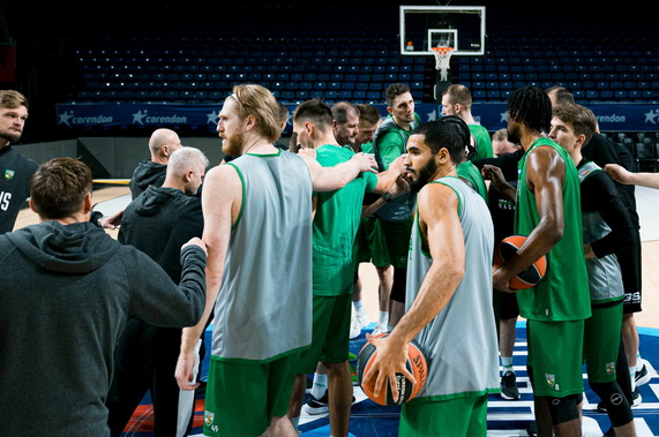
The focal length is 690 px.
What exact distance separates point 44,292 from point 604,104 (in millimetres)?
15779

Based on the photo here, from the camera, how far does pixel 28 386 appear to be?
76.7 inches

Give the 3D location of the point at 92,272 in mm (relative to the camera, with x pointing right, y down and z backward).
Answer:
(-682, 156, -1990)

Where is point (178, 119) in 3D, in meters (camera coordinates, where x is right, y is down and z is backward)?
(-3.61, -2.37, -16.46)

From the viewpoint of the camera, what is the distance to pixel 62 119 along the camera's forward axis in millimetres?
16535

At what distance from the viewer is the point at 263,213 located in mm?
2626

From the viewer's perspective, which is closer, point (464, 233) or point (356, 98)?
point (464, 233)

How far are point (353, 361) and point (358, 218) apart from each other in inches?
68.1

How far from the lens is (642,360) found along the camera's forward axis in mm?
4735

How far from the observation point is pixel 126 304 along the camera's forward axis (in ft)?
6.84

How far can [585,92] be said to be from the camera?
56.3 ft

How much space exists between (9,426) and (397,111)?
3.68 meters

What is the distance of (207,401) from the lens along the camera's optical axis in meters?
2.65

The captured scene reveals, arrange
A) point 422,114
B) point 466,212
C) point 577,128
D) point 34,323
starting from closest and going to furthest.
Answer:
point 34,323, point 466,212, point 577,128, point 422,114

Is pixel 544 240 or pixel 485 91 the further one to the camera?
pixel 485 91

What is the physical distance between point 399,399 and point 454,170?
2.87 ft

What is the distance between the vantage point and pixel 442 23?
16.6 meters

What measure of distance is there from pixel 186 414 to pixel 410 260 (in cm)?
166

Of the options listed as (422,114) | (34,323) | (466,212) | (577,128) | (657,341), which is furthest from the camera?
(422,114)

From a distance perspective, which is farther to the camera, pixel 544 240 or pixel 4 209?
pixel 4 209

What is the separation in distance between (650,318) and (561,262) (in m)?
3.41

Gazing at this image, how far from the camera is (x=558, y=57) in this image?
62.2 ft

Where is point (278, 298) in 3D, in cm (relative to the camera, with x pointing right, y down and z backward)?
(-20, 31, -271)
